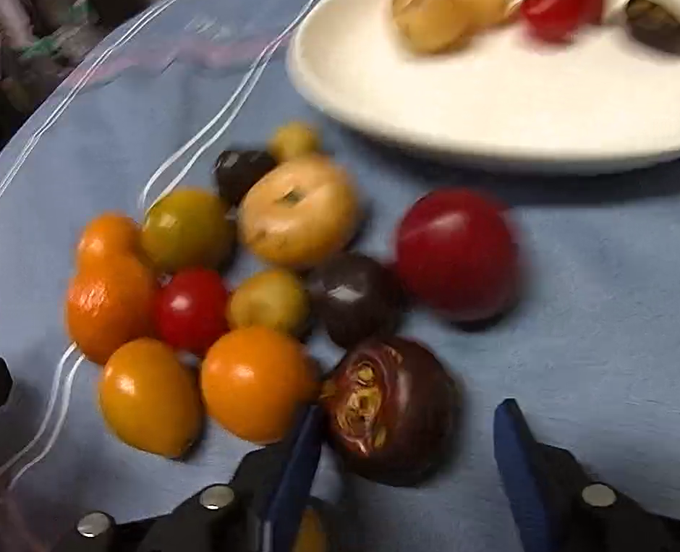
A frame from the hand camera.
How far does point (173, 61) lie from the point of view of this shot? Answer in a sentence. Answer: The distance between the lens and point (173, 61) is 0.329 meters.
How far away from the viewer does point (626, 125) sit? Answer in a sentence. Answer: The range from the camera to point (626, 125) is 0.157 meters.
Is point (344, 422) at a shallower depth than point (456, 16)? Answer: Yes.
